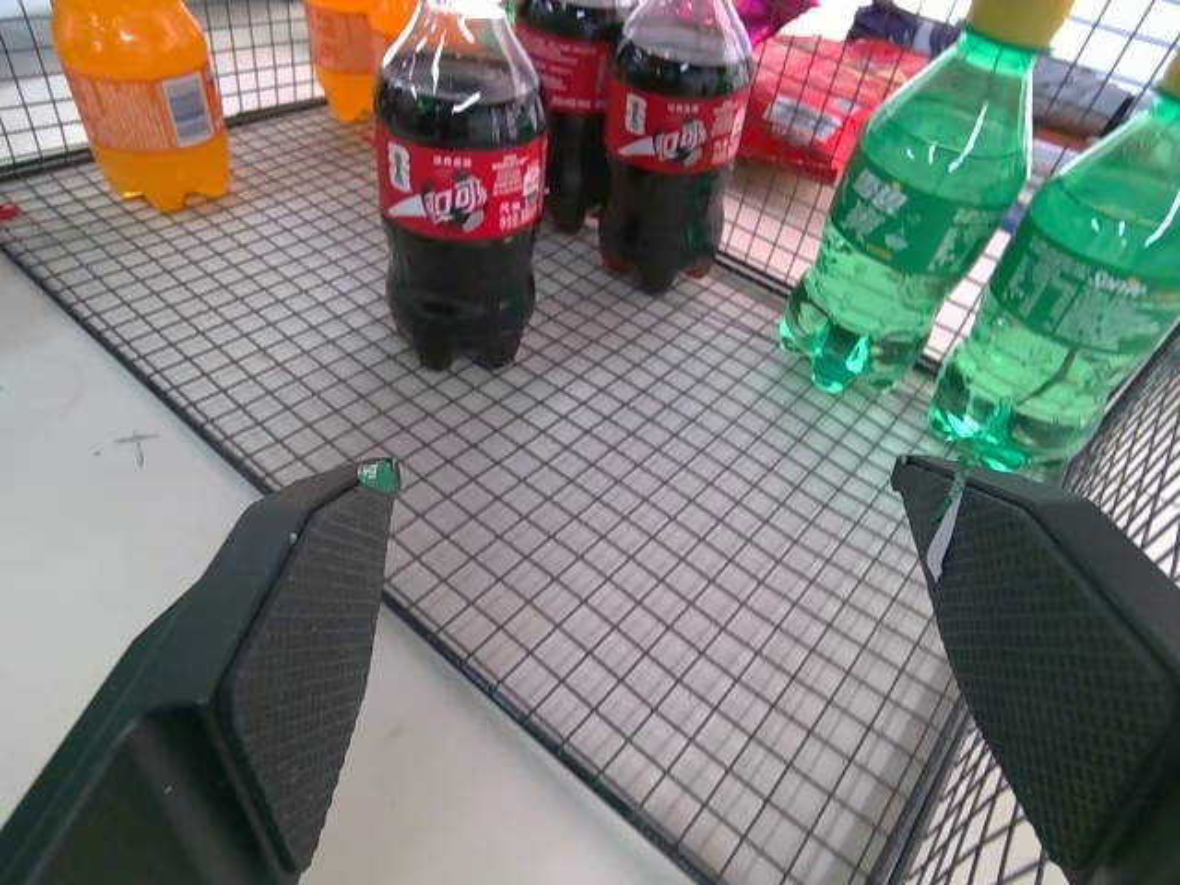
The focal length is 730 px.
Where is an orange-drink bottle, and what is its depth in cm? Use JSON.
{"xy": [133, 56], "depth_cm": 31.5}
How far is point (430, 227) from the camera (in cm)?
25.9
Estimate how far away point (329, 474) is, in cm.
9.0
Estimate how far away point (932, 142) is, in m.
0.256
